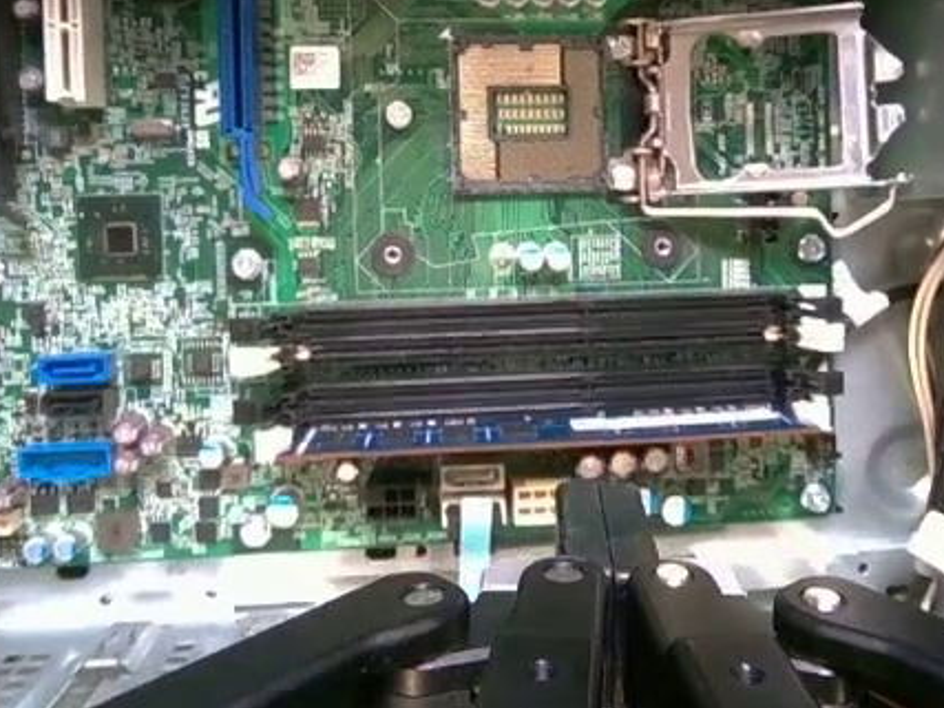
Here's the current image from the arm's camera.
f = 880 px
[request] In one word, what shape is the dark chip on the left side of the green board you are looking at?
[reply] Square
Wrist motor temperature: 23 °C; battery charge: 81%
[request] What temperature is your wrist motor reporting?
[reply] 23 °C
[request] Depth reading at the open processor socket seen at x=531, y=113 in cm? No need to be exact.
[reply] approx. 24 cm
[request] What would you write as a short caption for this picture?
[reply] Robot gripper over a computer motherboard
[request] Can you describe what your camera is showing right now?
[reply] My black gripper is at the bottom of the view, over a green computer motherboard with an open, empty processor socket and a row of memory slots.
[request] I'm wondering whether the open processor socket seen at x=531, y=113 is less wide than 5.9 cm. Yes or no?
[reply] yes
